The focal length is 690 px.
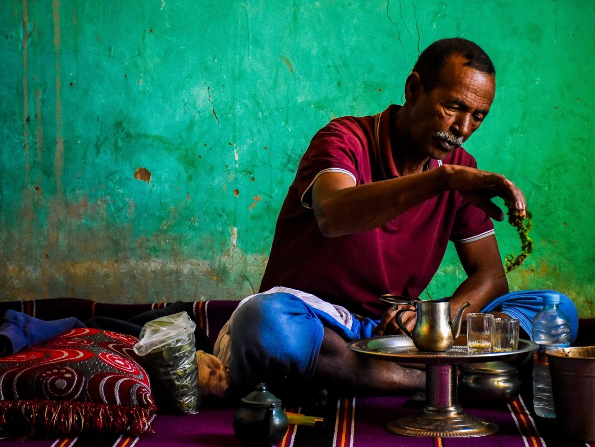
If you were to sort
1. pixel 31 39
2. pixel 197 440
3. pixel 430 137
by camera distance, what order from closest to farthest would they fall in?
pixel 197 440
pixel 430 137
pixel 31 39

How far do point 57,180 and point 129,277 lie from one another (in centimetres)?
72

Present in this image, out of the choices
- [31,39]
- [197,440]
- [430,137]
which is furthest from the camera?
[31,39]

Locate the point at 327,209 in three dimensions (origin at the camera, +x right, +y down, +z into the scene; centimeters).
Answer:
(11, -5, 257)

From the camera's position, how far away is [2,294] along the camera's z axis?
4.12 meters

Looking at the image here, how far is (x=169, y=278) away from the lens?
13.7 feet

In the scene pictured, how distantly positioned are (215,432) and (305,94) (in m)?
2.39

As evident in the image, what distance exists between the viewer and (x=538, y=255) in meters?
4.24

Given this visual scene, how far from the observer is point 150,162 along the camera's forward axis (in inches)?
163

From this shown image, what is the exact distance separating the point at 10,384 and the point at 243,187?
2042mm

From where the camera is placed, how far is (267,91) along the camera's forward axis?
4182 millimetres

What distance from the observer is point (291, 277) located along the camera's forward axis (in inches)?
118

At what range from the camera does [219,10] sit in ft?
13.7

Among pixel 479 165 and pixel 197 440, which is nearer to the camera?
pixel 197 440

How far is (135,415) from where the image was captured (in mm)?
2351

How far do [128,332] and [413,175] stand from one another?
1.60 m

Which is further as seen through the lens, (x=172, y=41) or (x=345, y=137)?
(x=172, y=41)

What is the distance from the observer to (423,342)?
2.25 m

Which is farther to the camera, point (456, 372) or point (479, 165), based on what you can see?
point (479, 165)

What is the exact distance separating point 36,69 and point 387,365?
278 centimetres

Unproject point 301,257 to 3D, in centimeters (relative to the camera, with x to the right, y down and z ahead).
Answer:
(2, 15, 301)

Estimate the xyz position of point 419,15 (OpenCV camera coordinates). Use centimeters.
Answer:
(74, -127, 421)

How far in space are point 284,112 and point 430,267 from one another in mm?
1497
